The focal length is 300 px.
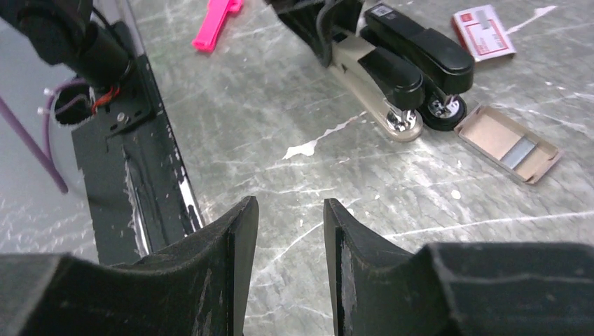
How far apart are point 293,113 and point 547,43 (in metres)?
0.267

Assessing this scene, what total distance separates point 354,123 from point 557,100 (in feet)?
0.618

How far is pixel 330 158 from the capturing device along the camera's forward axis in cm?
30.6

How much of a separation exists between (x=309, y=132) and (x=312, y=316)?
0.176 meters

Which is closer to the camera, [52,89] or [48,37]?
[48,37]

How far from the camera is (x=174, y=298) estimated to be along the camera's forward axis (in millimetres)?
54

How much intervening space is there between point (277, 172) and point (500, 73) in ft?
0.805

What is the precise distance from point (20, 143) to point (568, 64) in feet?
2.146

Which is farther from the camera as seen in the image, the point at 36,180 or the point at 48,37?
the point at 36,180

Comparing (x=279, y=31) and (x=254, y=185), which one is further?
(x=279, y=31)

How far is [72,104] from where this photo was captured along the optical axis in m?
0.410

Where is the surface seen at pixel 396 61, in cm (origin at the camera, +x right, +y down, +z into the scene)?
(8.0, -9.0, 25.9)

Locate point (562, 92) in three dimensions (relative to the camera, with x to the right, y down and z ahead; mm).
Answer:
(243, -69, 281)

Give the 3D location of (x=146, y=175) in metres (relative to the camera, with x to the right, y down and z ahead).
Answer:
(-0.178, 0.010, 0.344)

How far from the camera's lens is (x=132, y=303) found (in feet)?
0.153

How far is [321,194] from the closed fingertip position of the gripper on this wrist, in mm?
147

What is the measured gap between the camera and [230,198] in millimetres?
314

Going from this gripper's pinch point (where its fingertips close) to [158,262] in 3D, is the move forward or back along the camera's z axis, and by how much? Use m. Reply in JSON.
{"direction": "back", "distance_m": 0.078}

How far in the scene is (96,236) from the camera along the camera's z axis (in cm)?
32.6

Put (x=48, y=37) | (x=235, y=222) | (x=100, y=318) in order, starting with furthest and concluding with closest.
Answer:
(x=48, y=37) > (x=235, y=222) > (x=100, y=318)

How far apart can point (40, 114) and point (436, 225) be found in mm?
518

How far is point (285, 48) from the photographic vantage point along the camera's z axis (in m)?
0.374

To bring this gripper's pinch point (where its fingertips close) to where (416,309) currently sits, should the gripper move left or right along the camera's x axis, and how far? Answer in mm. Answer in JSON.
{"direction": "right", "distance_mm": 20}

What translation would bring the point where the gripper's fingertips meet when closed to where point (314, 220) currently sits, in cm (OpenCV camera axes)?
(1.7, 3.2, 13.7)

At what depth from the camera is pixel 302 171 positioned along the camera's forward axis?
12.10 inches

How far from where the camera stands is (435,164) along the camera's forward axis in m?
0.282

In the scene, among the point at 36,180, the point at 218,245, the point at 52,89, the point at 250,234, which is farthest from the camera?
the point at 52,89
